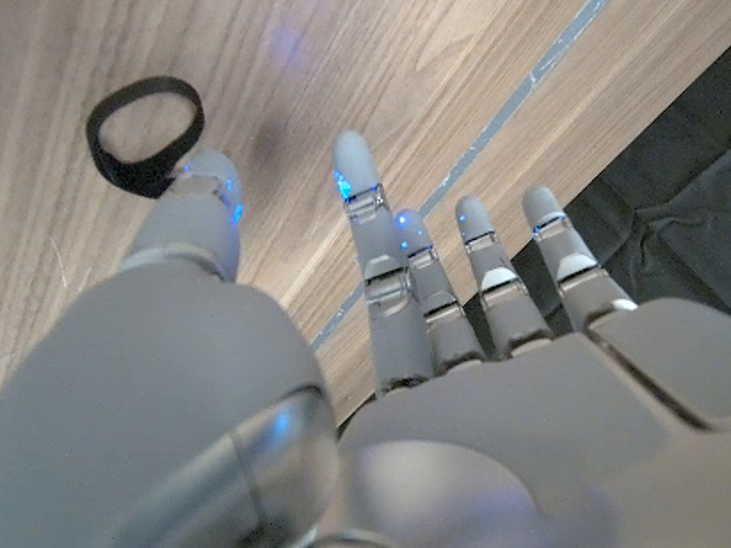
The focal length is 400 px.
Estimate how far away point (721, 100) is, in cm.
46.1
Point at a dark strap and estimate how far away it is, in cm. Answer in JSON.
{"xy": [141, 177], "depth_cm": 18.2}
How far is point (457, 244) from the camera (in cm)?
42.8
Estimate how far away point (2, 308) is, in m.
0.20
